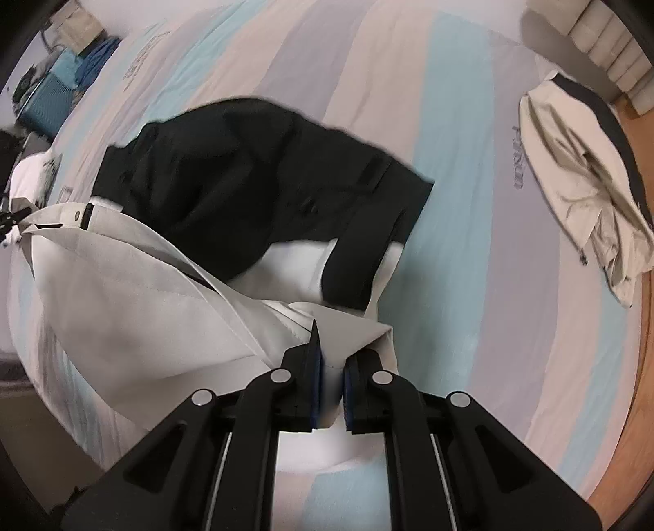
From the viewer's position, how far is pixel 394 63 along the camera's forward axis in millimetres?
357

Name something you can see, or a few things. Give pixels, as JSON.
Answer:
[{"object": "wooden floor", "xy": [646, 327]}, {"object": "jacket", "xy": [135, 311]}]

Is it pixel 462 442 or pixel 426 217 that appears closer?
pixel 462 442

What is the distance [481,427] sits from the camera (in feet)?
0.16

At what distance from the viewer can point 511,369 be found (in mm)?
256

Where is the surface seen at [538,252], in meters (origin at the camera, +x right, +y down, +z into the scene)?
(0.320, -0.023, 0.296)

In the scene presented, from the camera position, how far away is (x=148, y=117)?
14.66 inches

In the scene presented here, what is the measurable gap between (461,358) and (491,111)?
440 mm

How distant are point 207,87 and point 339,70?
0.27 meters

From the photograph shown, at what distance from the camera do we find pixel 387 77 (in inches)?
13.96

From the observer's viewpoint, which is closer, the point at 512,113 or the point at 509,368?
the point at 509,368

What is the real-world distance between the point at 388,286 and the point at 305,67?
42.7cm

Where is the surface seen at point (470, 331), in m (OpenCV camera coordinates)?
(0.171, 0.080, 0.273)

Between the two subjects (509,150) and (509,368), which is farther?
(509,150)

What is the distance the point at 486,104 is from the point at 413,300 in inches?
16.11

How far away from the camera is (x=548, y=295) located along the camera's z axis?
0.915 ft

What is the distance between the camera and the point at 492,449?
0.04 m

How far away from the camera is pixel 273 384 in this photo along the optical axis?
0.227 ft
